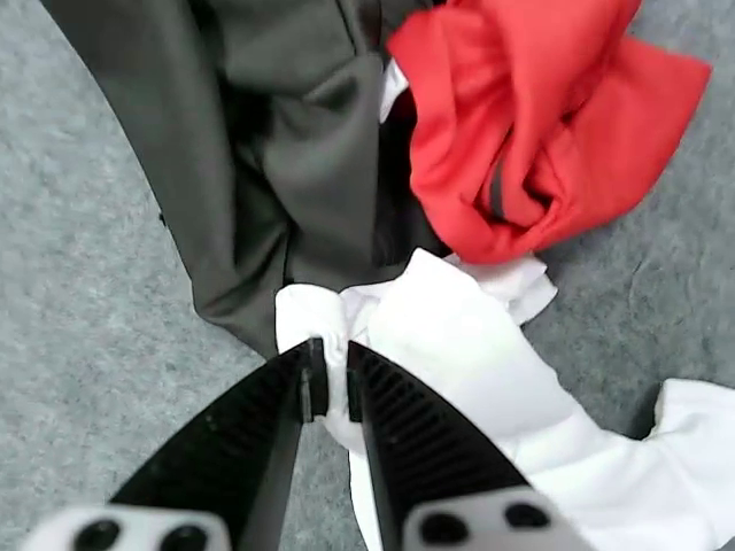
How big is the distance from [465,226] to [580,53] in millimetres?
60

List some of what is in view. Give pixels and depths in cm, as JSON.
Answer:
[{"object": "dark grey shirt", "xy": [265, 173], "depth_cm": 21.4}, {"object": "bunched red shirt", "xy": [527, 126], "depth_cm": 15.1}]

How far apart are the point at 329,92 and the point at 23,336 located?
192 millimetres

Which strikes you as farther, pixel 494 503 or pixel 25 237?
pixel 25 237

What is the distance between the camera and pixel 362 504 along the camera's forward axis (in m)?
0.26

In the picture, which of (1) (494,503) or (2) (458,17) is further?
(2) (458,17)

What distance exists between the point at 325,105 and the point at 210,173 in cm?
5.8

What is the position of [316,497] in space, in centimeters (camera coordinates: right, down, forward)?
(-1.8, 11.6, 26.6)

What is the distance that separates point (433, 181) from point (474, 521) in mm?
110

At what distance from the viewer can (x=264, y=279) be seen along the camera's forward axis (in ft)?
0.76

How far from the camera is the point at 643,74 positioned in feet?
0.75

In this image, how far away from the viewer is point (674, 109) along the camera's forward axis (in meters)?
0.23

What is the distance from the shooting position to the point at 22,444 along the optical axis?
260 mm

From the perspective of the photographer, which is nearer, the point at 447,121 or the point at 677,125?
the point at 447,121

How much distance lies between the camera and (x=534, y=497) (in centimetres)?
7.8

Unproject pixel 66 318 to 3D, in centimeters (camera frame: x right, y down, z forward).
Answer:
(-13.7, 2.4, 25.2)

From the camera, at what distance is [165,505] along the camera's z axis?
0.08 metres

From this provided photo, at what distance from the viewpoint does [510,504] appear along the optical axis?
3.04 inches
